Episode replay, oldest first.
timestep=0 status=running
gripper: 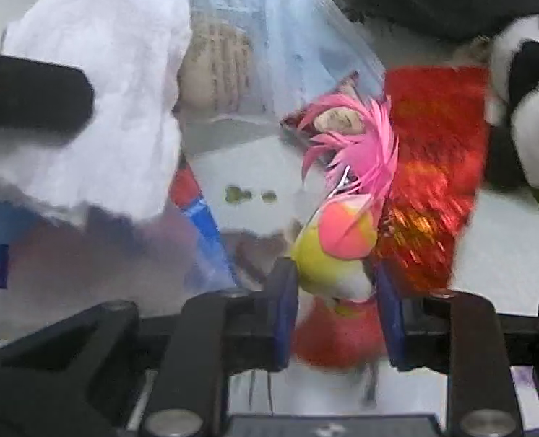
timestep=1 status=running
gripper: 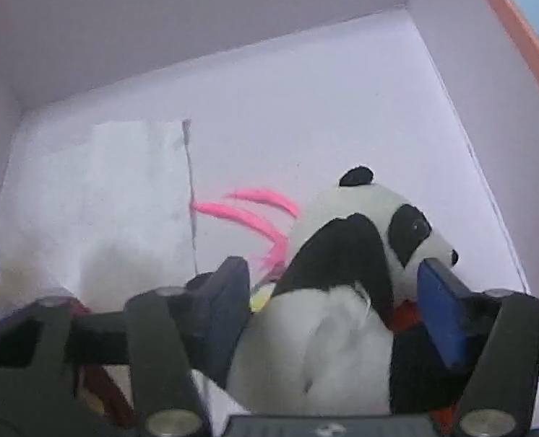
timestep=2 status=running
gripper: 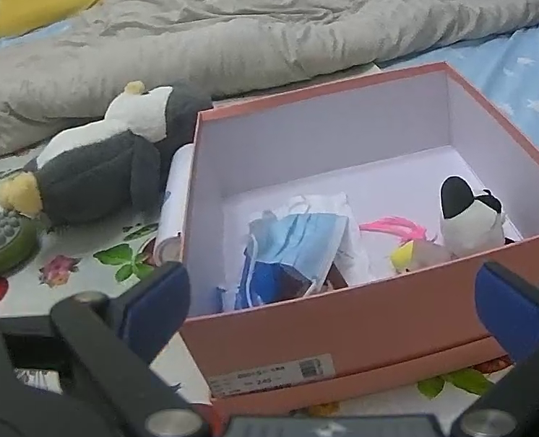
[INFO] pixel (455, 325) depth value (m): 0.367
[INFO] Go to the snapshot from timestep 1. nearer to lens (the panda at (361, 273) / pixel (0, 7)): panda at (361, 273)
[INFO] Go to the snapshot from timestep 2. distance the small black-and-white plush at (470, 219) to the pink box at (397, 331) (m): 0.124
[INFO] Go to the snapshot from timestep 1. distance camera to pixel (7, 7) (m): 0.302
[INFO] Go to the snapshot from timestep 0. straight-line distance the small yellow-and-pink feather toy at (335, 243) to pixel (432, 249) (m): 0.089
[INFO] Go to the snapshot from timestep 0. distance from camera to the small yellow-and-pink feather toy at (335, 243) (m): 0.145
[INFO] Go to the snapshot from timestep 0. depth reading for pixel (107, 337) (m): 0.084
